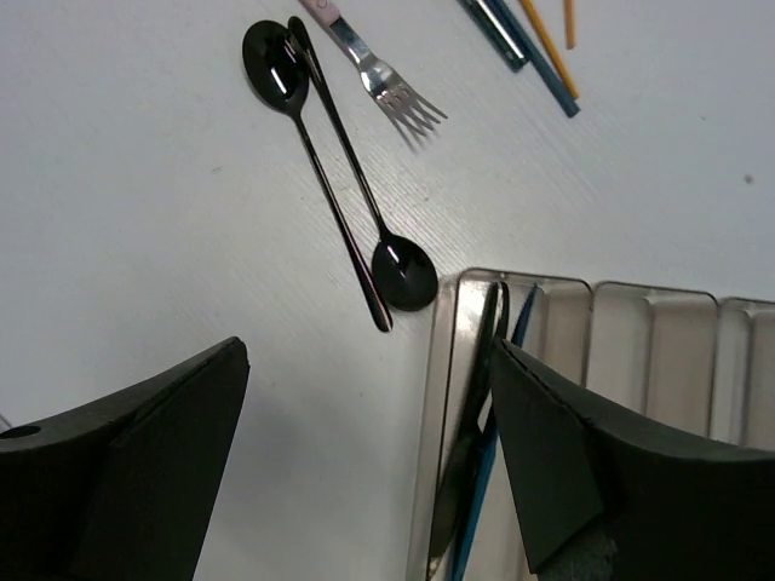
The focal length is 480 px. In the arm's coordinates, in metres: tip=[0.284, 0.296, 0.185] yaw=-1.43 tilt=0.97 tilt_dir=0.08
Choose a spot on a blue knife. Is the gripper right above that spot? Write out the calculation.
Blue knife: at (484, 484)
Where the gripper would land: (355, 341)
Error right in the image ≈ 0.088 m
Error up in the image ≈ -0.095 m
Image right, in the arm's axes = (cos(yaw), sin(yaw)) = (cos(-1.43), sin(-1.43)) = (0.140, -0.990)
Image up, in the arm's axes = (-sin(yaw), cos(yaw)) = (0.990, 0.140)
Move = error right × image right + error up × image up = 0.088 × (0.140, -0.990) + (-0.095) × (0.990, 0.140) = (-0.082, -0.100) m
Target = tip + move = (0.284, 0.296) + (-0.082, -0.100) = (0.202, 0.196) m
Distance to move = √((-0.082)² + (-0.100)²) = 0.129 m
Lined up (within 0.02 m)? 0.129 ≥ 0.02, so no
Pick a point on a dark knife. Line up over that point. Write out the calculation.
Dark knife: at (458, 471)
Where the gripper would land: (355, 341)
Error right in the image ≈ 0.071 m
Error up in the image ≈ -0.086 m
Image right, in the arm's axes = (cos(yaw), sin(yaw)) = (cos(-1.43), sin(-1.43)) = (0.140, -0.990)
Image up, in the arm's axes = (-sin(yaw), cos(yaw)) = (0.990, 0.140)
Move = error right × image right + error up × image up = 0.071 × (0.140, -0.990) + (-0.086) × (0.990, 0.140) = (-0.075, -0.082) m
Target = tip + move = (0.284, 0.296) + (-0.075, -0.082) = (0.209, 0.214) m
Distance to move = √((-0.075)² + (-0.082)²) = 0.111 m
Lined up before the move (within 0.02 m)? 0.111 ≥ 0.02, so no
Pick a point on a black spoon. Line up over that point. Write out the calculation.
Black spoon: at (274, 59)
Where the gripper would land: (355, 341)
Error right in the image ≈ -0.054 m
Error up in the image ≈ 0.174 m
Image right, in the arm's axes = (cos(yaw), sin(yaw)) = (cos(-1.43), sin(-1.43)) = (0.140, -0.990)
Image up, in the arm's axes = (-sin(yaw), cos(yaw)) = (0.990, 0.140)
Move = error right × image right + error up × image up = -0.054 × (0.140, -0.990) + 0.174 × (0.990, 0.140) = (0.165, 0.078) m
Target = tip + move = (0.284, 0.296) + (0.165, 0.078) = (0.449, 0.374) m
Distance to move = √(0.165² + 0.078²) = 0.183 m
Lined up before the move (within 0.02 m)? 0.183 ≥ 0.02, so no
